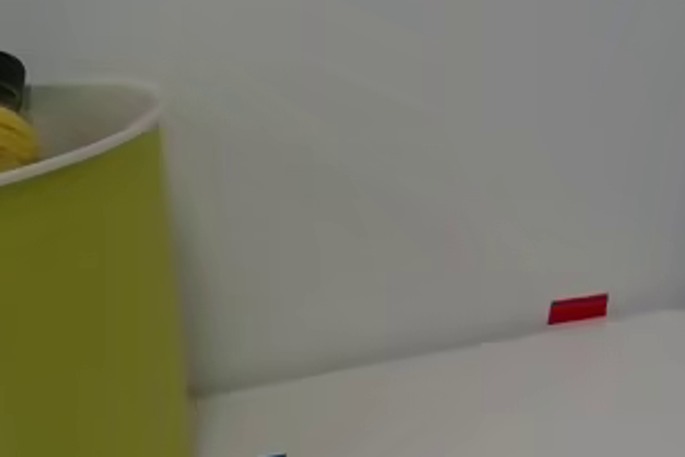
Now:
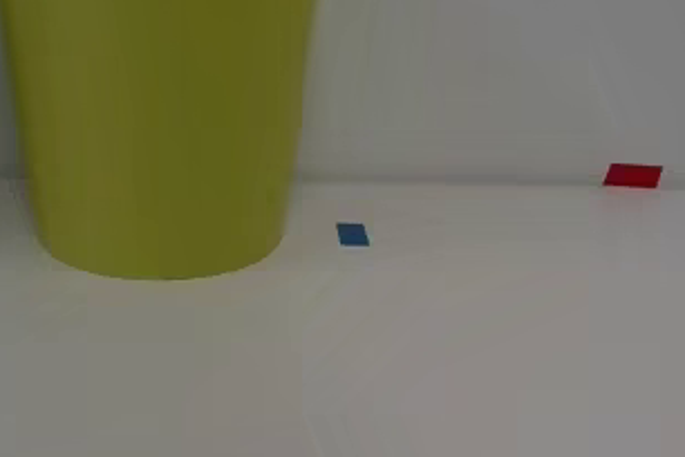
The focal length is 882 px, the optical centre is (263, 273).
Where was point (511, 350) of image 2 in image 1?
out of view
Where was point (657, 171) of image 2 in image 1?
[602, 299]
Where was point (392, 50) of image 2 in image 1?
[287, 241]
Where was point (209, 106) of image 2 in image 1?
[66, 428]
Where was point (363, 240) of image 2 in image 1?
out of view
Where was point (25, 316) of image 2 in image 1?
out of view
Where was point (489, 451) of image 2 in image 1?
out of view
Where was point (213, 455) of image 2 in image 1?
out of view
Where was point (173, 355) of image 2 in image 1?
out of view
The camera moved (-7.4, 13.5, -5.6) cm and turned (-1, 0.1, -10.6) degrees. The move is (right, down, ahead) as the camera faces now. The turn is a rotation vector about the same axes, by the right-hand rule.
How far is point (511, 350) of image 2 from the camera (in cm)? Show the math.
In image 1: out of view, so can't triangulate
Depth by eye ≈ 45.0 cm
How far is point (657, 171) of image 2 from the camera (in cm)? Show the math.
In image 1: (602, 299)
Lens distortion: small
Corrected for the turn = (602, 299) rotated by (1, -0.1, 10.6) degrees = (591, 345)
Disparity in y = 345 − 171 = 174 px
Pixels from centre = 345 − 273 = 72 px
Depth = (focal length × move down − pixels from centre × move ahead) / disparity = (882 × 13.5 − 72 × (-5.6)) / 174 = (11907 − (-403.2)) / 174 = 12310.2 / 174 = 70.7 cm
